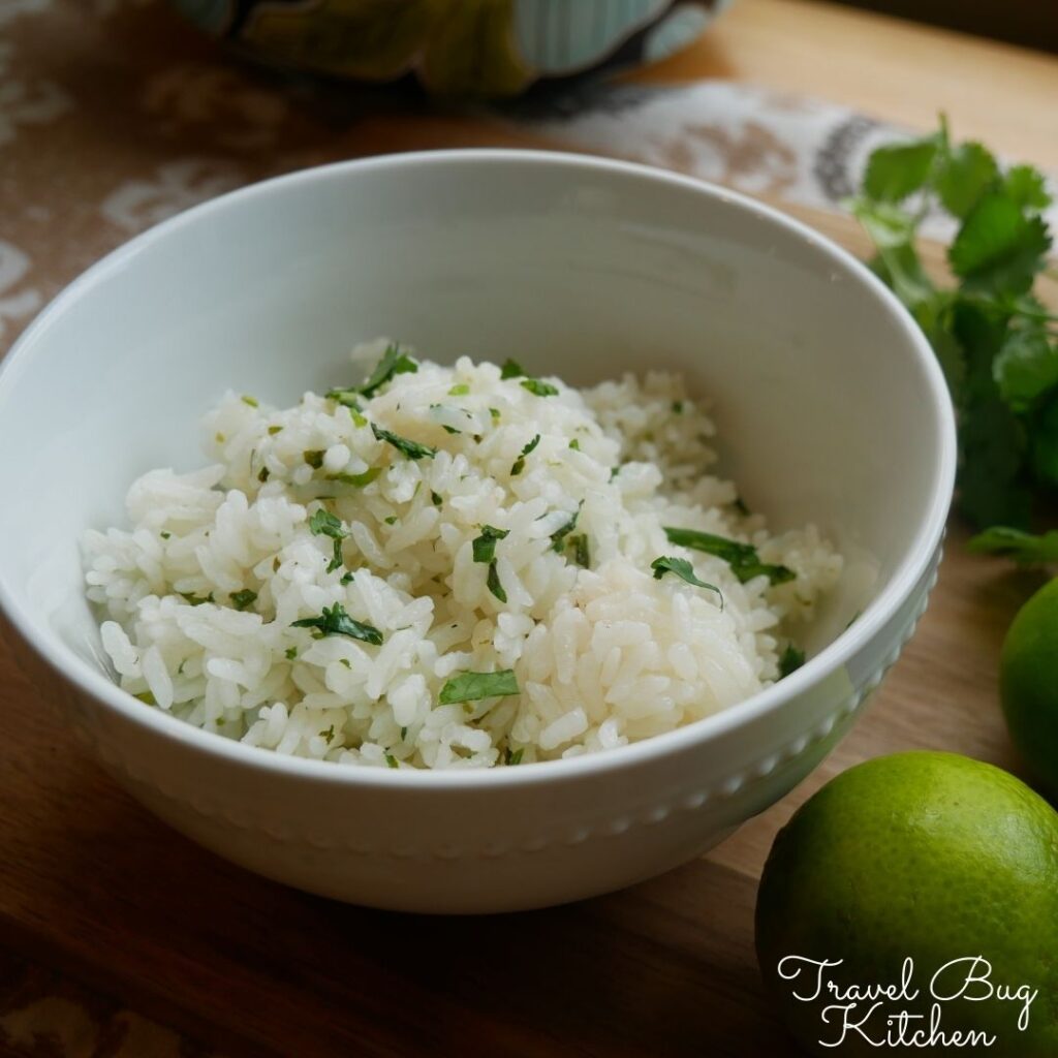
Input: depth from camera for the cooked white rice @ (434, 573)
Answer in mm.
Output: 311
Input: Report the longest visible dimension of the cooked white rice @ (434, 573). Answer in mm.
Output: 113
